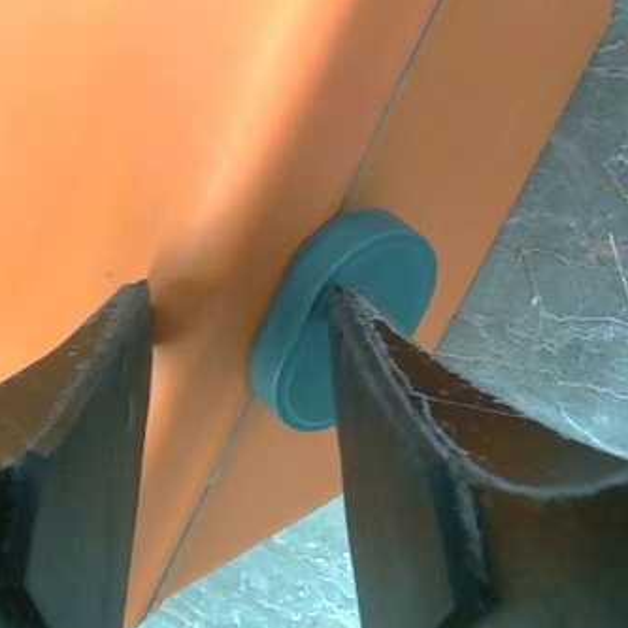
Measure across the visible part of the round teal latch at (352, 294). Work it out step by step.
Real size ≈ 4.4 cm
Endpoints: (262, 401), (409, 227)
Size in pixels = sqrt((409 - 262)^2 + (401 - 227)^2) = 228 px
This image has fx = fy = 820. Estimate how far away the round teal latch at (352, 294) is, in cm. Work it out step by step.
Depth = focal length * real size / size in pixels = 820 * 4.4 / 228 = 15.8 cm
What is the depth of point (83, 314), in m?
0.164
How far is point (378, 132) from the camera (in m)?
0.158
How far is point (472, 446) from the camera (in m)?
0.076
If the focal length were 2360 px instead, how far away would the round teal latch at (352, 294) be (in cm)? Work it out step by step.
Depth = focal length * real size / size in pixels = 2360 * 4.4 / 228 = 45.5 cm
